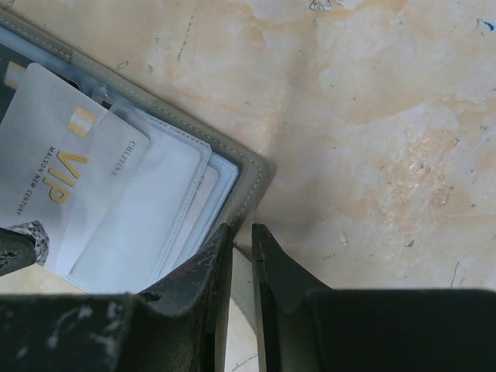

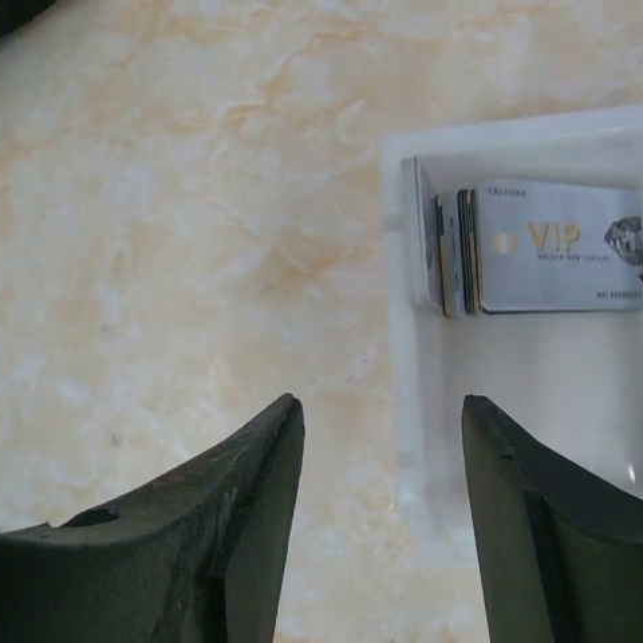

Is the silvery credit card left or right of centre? Right.
